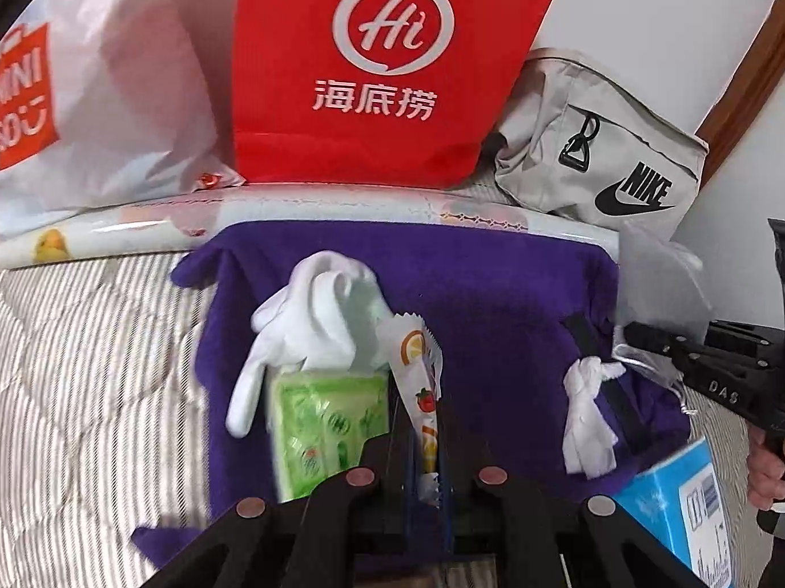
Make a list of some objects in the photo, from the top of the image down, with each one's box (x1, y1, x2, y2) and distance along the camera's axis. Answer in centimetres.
- purple towel: [171, 221, 690, 517]; 26.9 cm
- white glove: [226, 251, 392, 438]; 16.2 cm
- black strap: [562, 313, 650, 453]; 24.2 cm
- green plastic packet: [265, 370, 389, 502]; 13.8 cm

